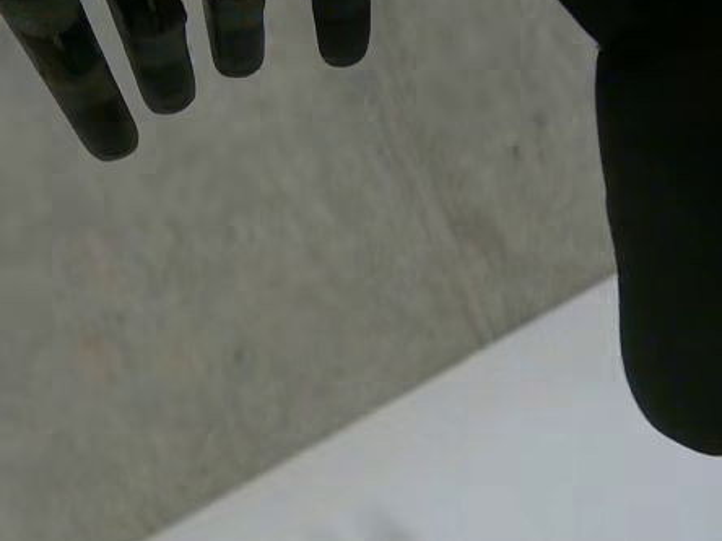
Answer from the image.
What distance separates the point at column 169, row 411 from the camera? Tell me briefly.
Maybe 0.513 m.
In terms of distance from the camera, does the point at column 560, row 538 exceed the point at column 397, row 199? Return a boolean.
false
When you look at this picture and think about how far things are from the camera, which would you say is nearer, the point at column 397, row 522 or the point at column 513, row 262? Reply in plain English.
The point at column 397, row 522, by the look of it.
